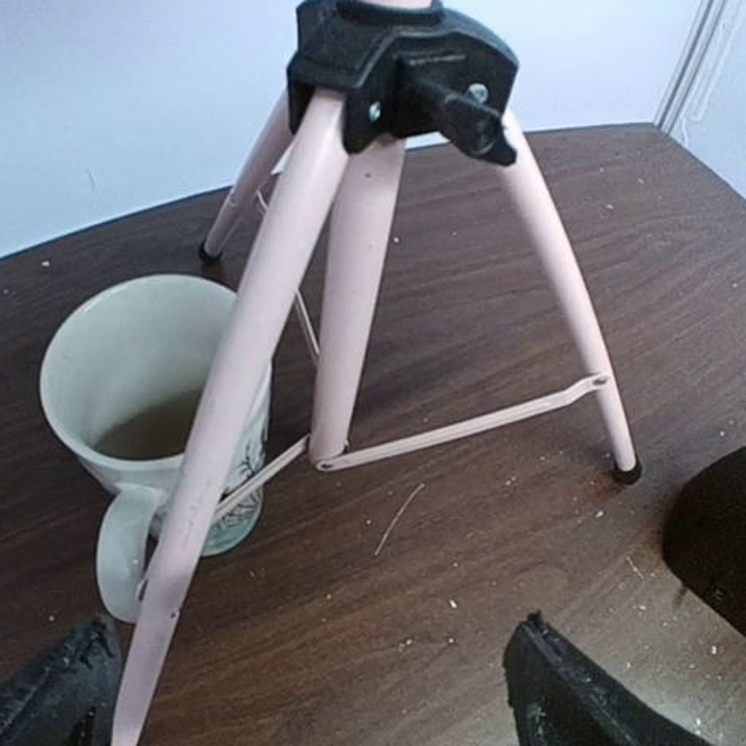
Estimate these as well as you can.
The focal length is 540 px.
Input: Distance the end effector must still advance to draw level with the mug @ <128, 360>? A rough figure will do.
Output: 6 in
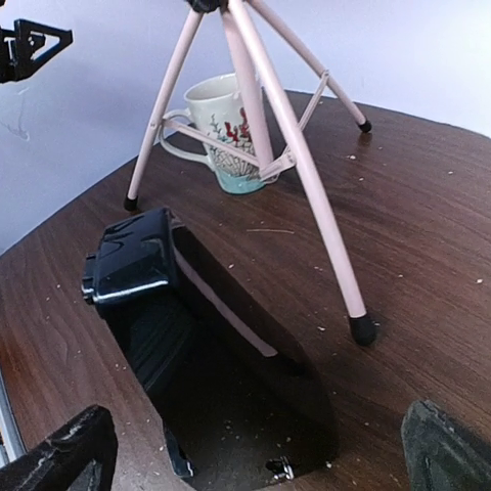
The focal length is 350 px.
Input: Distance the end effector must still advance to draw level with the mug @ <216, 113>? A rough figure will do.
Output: 13 in
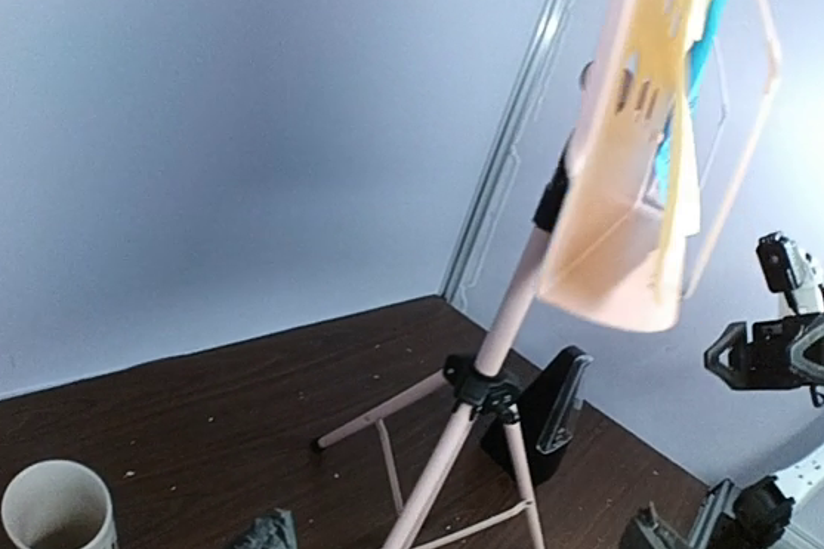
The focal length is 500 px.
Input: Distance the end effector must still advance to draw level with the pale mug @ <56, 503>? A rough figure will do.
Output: 5 in
